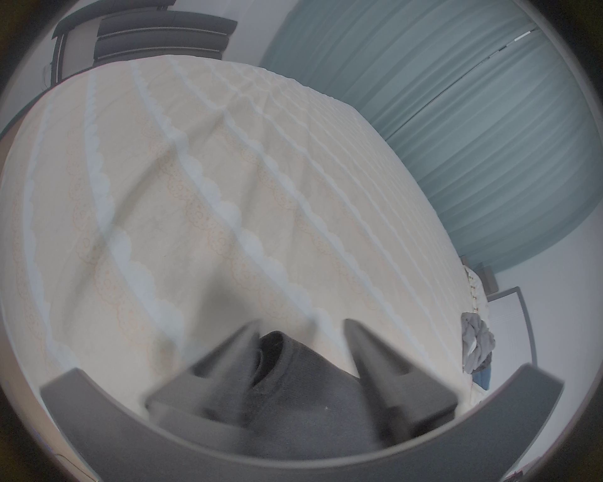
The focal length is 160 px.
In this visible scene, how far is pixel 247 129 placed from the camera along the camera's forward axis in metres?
0.17

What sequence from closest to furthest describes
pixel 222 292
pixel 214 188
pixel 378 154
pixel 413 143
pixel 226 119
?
pixel 222 292
pixel 214 188
pixel 226 119
pixel 378 154
pixel 413 143

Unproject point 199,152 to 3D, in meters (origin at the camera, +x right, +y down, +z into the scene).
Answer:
(-0.090, -0.078, 0.119)

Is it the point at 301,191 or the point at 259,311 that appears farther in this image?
the point at 301,191

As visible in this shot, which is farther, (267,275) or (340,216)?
(340,216)

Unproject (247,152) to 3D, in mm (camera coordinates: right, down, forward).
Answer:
(-56, -91, 152)

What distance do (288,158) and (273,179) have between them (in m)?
0.05

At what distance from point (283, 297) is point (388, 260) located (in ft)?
0.60

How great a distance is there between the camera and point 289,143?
0.675ft

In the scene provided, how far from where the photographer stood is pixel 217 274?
9.7 cm

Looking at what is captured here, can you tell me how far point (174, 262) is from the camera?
83 mm

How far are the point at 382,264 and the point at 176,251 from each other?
0.23 meters

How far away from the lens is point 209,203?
0.11 meters

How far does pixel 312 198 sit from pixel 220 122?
140 millimetres

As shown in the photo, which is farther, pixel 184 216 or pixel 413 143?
pixel 413 143

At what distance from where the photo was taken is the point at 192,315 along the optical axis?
79 mm

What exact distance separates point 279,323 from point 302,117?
0.36 metres

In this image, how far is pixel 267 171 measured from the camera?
0.16m

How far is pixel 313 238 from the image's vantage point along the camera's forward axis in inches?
6.23

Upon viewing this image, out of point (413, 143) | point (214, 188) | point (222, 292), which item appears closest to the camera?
point (222, 292)

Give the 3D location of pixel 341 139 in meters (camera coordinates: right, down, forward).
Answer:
(0.098, -0.244, 0.347)

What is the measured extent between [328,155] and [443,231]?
1.00 meters

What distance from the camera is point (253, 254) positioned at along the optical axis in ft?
0.39
